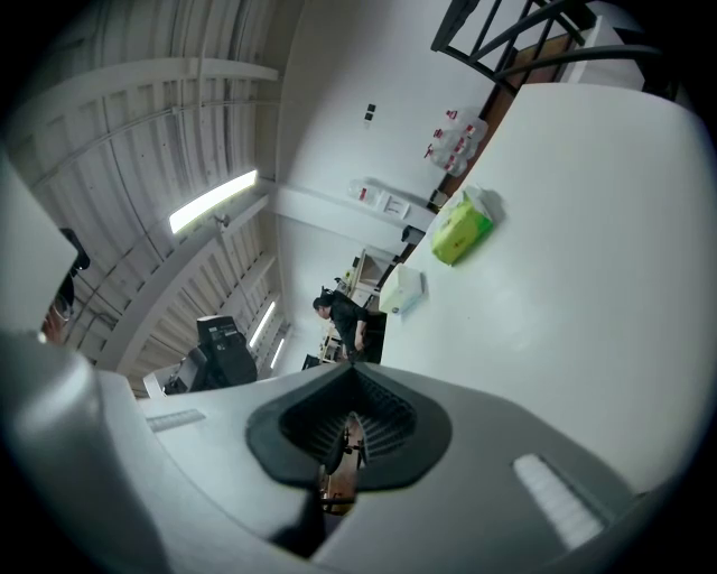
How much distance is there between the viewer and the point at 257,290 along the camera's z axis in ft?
12.640

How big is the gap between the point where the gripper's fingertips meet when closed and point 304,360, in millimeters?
4923

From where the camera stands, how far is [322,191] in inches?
100.91

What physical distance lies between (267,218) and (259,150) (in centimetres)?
128.7

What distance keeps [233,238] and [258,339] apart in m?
2.880

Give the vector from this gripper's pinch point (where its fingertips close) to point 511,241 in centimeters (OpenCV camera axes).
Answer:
(25.5, -11.9, 10.3)

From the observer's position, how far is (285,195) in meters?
2.588

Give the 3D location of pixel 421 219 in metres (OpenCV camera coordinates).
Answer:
(0.920, -0.895, 2.201)

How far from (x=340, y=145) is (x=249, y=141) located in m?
1.484

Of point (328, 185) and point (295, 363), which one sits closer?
point (328, 185)

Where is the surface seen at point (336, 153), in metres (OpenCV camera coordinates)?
(-0.286, -1.899, 2.107)

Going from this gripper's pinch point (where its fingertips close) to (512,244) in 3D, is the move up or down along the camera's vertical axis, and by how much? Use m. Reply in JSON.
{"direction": "up", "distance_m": 0.113}

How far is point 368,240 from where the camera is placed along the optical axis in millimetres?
2856

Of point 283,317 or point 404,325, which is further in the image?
point 283,317

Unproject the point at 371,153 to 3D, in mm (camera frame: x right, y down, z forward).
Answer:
(213, -1825, 2029)

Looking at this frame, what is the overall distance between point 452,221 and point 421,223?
2.197m

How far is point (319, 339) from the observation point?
4919 mm

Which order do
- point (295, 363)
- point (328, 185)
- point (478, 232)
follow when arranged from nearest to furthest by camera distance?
point (478, 232) → point (328, 185) → point (295, 363)

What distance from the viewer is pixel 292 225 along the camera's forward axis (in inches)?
123.81

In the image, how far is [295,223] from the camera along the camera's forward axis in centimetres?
310.6

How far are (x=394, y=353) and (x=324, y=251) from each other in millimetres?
3186

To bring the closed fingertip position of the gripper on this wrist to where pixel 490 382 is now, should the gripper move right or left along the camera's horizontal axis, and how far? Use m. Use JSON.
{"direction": "right", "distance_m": 0.185}

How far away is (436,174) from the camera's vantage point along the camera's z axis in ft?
6.610

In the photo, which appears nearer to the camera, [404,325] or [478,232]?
[478,232]

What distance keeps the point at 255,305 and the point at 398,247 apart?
3734mm

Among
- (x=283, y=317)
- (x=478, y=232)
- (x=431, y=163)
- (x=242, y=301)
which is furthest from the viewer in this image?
(x=283, y=317)

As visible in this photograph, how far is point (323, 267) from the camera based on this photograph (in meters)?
3.761
